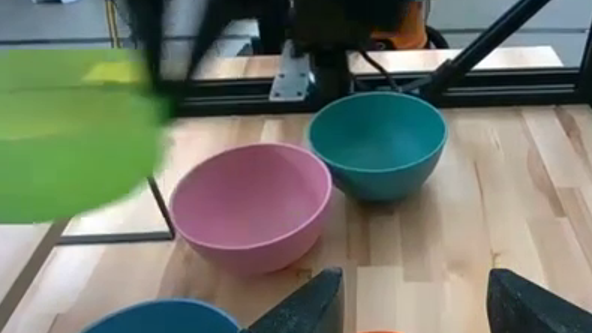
**Question:** For this photo, is pixel (541, 201) or pixel (71, 168) closer to the camera?
**Answer:** Pixel (71, 168) is the nearer one.

**Question:** Tell me how far into the scene pixel (212, 126) sits, measured from the camera. Roughly is fine.
**Answer:** Approximately 70 centimetres.

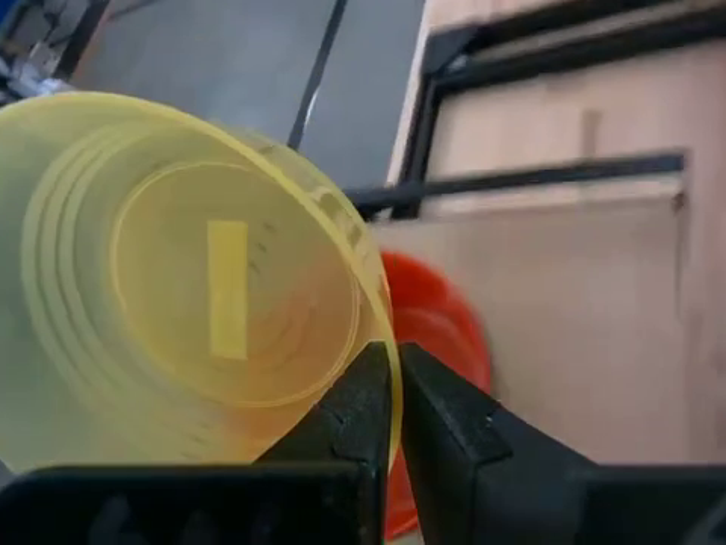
**Question:** For this photo, is pixel (602, 94) or pixel (605, 332) closer to the camera?
**Answer:** Pixel (605, 332) is the nearer one.

**Question:** Tell me how far into the scene the orange bowl near (443, 329) sits, measured from the camera. Roughly is fine.
**Answer:** Approximately 22 centimetres.

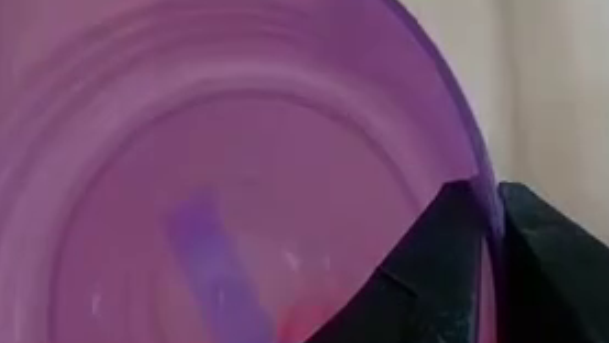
**Question:** For this photo, is pixel (370, 322) or the purple bowl near (130, 172) closer to the camera?
**Answer:** Pixel (370, 322) is the nearer one.

**Question:** Tell me how far into the scene pixel (49, 170) sits, measured from the camera. Roughly is fine.
**Answer:** Approximately 16 centimetres.

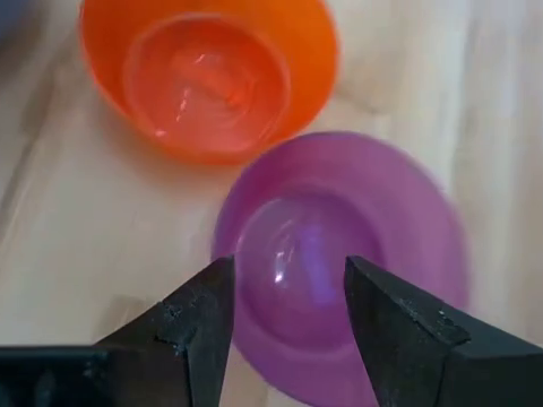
**Question:** For this photo, is pixel (419, 117) or the purple bowl near (346, 244) closer to the camera?
**Answer:** The purple bowl near (346, 244) is the nearer one.

**Question:** Tell me how far into the scene pixel (281, 329) sits, measured from the camera. Roughly is fine.
**Answer:** Approximately 17 centimetres.

